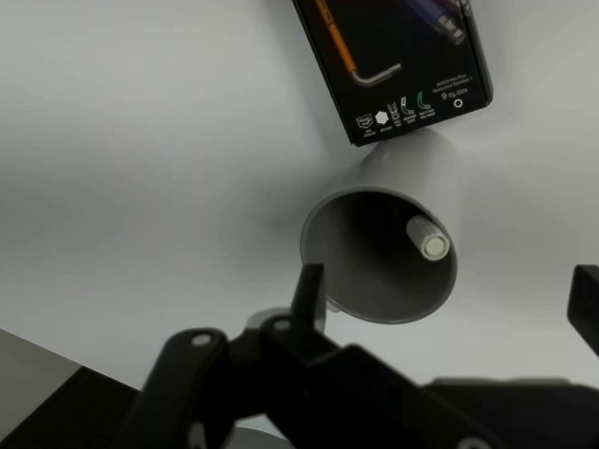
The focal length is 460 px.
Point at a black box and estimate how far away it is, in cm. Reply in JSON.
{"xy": [397, 47], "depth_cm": 27.4}
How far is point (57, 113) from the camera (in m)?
0.415
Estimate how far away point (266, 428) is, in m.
0.567
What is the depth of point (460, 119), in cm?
32.0
